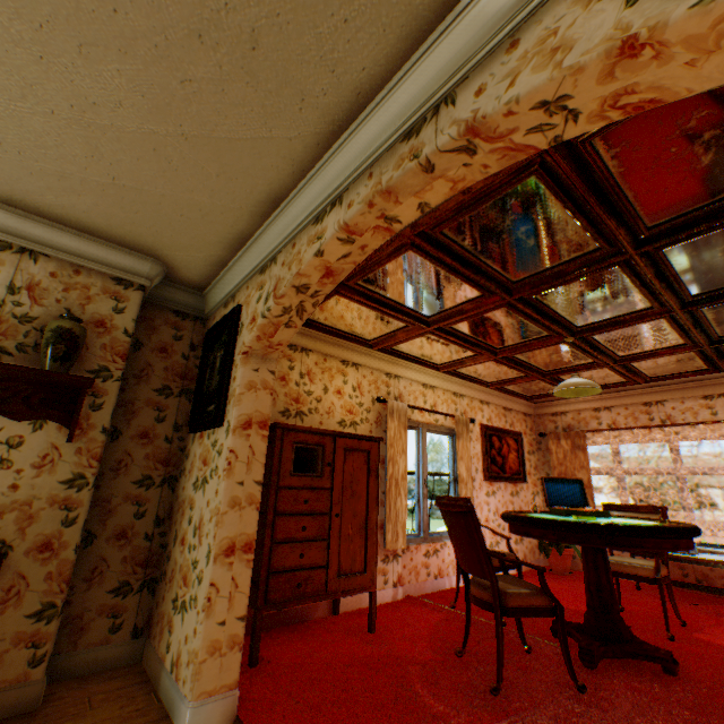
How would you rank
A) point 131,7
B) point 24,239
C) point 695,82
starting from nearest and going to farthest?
point 695,82 → point 131,7 → point 24,239

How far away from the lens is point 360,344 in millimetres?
4797

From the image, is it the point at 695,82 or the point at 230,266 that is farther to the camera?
the point at 230,266

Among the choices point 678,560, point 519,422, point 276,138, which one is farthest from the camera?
point 519,422

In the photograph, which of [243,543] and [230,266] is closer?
[243,543]

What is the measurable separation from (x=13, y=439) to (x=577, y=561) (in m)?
8.30

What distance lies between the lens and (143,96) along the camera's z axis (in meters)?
1.83

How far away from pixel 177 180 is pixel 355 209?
1283mm

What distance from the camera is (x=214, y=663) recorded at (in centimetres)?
220

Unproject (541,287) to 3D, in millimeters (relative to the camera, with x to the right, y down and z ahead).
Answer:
(1621, -670, 3273)

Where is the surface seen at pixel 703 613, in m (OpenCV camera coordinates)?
(4.24, 3.13, 4.50)

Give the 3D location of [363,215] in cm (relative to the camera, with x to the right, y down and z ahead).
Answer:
(1, -79, 194)

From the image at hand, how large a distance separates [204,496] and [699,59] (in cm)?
324

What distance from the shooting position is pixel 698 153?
1.99 m

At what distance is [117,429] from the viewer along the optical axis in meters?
3.10

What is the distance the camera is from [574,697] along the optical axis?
2.55 m

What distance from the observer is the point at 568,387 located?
400 centimetres

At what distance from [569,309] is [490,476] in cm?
371

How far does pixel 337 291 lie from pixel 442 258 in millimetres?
1056

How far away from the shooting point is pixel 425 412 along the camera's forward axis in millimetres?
5727

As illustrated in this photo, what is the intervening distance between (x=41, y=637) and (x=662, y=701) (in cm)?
421

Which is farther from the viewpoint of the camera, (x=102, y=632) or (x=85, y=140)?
(x=102, y=632)

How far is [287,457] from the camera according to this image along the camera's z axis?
3.30 meters
